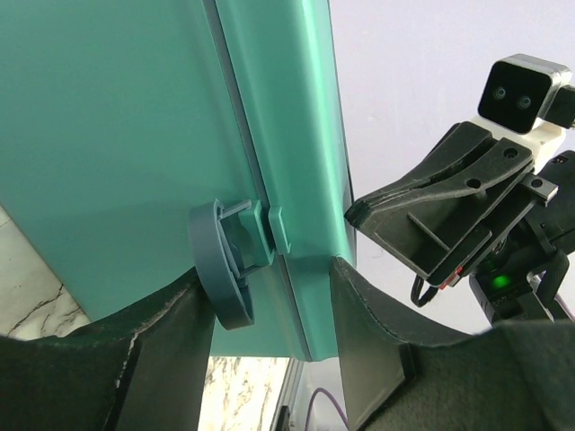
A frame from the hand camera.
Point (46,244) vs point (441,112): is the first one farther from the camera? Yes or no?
no

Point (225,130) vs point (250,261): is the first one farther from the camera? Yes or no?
no

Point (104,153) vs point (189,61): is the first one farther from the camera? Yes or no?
yes

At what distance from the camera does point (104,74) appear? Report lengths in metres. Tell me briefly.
Its depth is about 0.12 meters.

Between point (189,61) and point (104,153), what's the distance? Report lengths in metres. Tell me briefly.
I'd say 0.05 meters.

